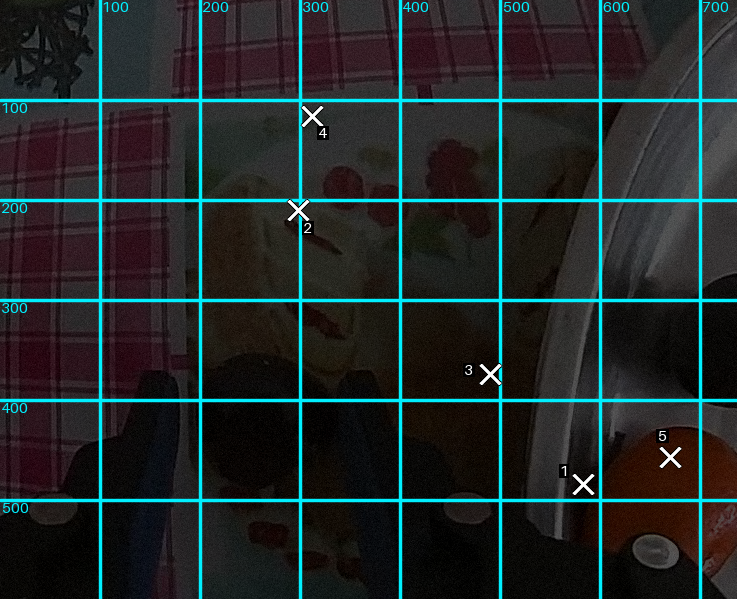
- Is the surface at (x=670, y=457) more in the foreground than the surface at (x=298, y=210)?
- yes
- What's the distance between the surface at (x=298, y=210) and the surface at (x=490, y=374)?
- 5.6 cm
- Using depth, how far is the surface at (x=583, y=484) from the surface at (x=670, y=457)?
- 1.8 cm
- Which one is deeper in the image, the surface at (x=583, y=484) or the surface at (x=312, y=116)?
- the surface at (x=312, y=116)
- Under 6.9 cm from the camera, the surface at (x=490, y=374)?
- no
